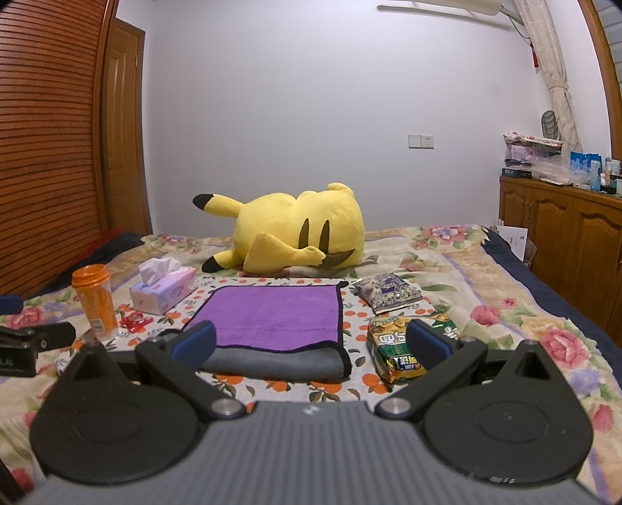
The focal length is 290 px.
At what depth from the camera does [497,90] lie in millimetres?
1449

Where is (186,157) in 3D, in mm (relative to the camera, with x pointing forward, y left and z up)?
(1826, 900, 689)

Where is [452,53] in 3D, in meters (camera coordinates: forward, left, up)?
(1.427, -0.949, 1.362)

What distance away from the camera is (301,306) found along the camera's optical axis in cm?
57.5

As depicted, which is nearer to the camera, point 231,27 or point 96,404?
point 96,404

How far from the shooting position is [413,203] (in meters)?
1.775

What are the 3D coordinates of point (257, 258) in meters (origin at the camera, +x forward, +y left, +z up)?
(0.745, 0.145, -0.011)

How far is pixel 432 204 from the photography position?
5.779 feet

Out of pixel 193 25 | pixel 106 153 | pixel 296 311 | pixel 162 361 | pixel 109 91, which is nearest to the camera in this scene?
pixel 162 361

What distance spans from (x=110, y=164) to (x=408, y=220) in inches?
79.36

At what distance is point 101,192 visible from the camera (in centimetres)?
90.0

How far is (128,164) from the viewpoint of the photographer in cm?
166.3

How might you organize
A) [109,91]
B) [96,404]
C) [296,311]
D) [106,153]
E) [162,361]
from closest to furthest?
[96,404]
[162,361]
[296,311]
[106,153]
[109,91]

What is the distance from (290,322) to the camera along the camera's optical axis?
0.514 m

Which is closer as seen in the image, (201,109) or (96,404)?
(96,404)

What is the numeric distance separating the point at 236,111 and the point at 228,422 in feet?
6.515

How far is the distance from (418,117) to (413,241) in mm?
1060

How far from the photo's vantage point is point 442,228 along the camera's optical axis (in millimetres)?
1068

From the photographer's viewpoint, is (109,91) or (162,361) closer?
(162,361)

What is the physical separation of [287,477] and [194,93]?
2.183m

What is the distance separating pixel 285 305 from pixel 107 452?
549 mm

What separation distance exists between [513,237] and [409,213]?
70.1 cm

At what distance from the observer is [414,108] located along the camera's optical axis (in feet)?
5.226
